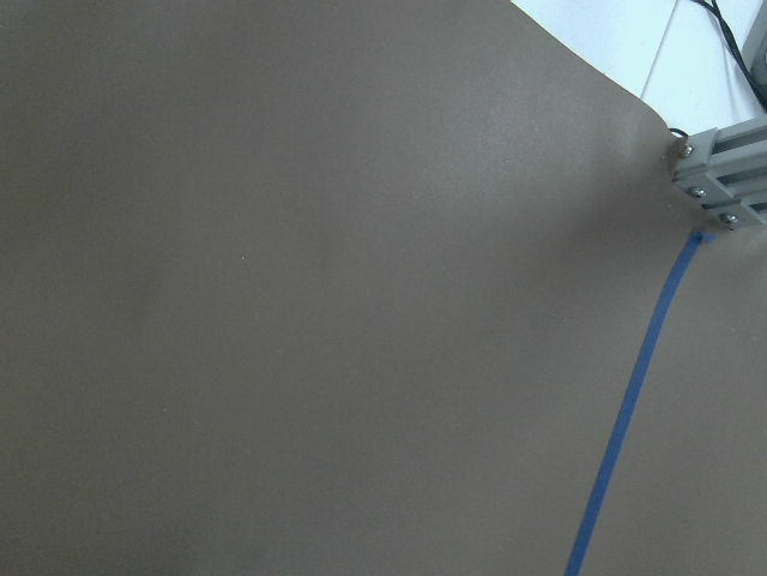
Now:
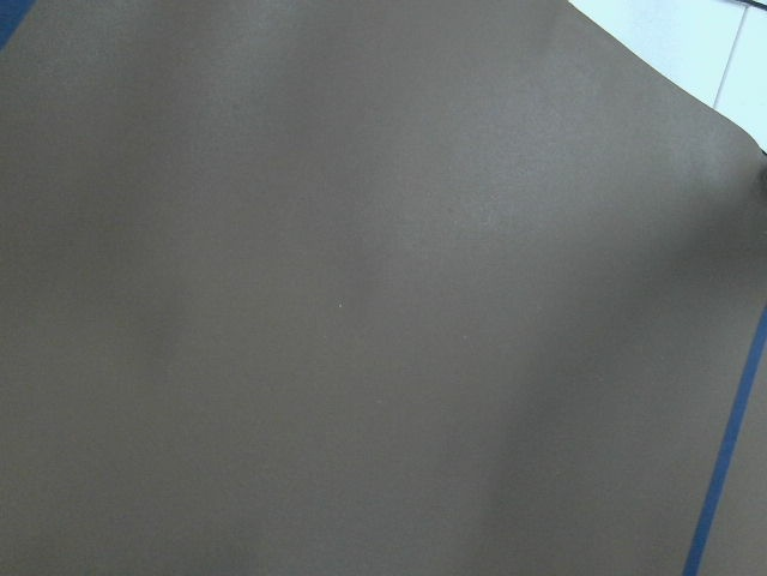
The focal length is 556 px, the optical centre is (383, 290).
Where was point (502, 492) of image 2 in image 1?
[404, 439]
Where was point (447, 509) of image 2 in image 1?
[349, 452]
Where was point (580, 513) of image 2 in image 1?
[481, 461]
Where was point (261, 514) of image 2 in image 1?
[161, 449]
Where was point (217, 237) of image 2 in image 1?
[122, 182]
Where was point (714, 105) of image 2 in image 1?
[641, 94]
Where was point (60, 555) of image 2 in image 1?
out of view
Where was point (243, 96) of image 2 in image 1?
[153, 49]
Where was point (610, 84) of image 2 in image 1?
[520, 57]
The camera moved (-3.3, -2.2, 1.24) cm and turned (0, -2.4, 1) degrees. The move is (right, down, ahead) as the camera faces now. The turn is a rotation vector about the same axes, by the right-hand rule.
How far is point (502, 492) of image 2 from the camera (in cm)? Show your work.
Match in image 1: (404, 439)
Lens distortion: small
Without the rotation = (404, 439) rotated by (0, 2.4, -1) degrees = (430, 439)
Disparity in x = 430 − 502 = -72 px
Pixels from centre = 430 − 383 = 47 px
Depth = (focal length × move right − pixels from centre × move ahead) ÷ disparity = (556 × (-3.3) − 47 × 1.24) ÷ (-72) = (-1834.8 − 58.28) ÷ (-72) = -1893.08 ÷ (-72) = 26.3 cm
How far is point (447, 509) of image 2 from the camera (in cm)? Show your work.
Match in image 1: (349, 452)
Lens distortion: small
Without the rotation = (349, 452) rotated by (0, 2.4, -1) degrees = (375, 452)
Disparity in x = 375 − 447 = -72 px
Pixels from centre = 375 − 383 = -8 px
Depth = (focal length × move right − pixels from centre × move ahead) ÷ disparity = (556 × (-3.3) − (-8) × 1.24) ÷ (-72) = (-1834.8 − (-9.92)) ÷ (-72) = -1824.88 ÷ (-72) = 25.3 cm
